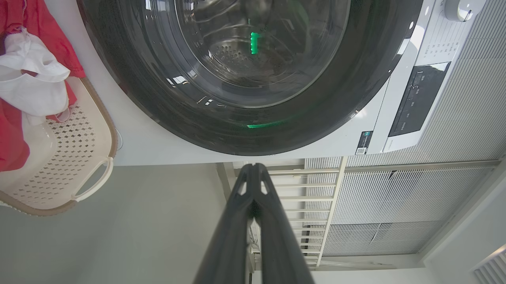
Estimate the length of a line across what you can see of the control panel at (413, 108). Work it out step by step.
Real size ~ 18.4 cm
Edges: (403, 134), (432, 63)
Size in the image = sqrt((432 - 403)**2 + (134 - 63)**2) = 77 px
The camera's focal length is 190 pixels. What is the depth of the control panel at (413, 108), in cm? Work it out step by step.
Distance = focal length * real size / size in the image = 190 * 18.4 / 77 = 45.4 cm
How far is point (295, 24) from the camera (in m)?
0.347
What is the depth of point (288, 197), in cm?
195.0
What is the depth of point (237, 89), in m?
0.419
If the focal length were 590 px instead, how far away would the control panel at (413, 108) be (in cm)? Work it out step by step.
Distance = focal length * real size / size in the image = 590 * 18.4 / 77 = 141.0 cm
